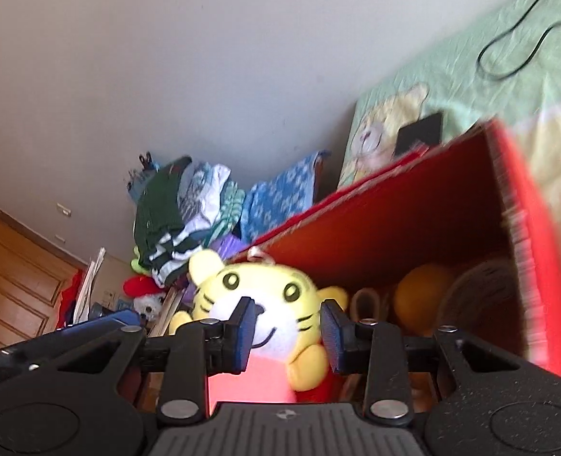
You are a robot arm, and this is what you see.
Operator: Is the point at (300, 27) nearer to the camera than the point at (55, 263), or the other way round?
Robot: The point at (300, 27).
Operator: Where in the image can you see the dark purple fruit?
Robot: Not visible.
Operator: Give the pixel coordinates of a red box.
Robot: (531, 233)
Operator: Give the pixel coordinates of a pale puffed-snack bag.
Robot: No pale puffed-snack bag in this image.
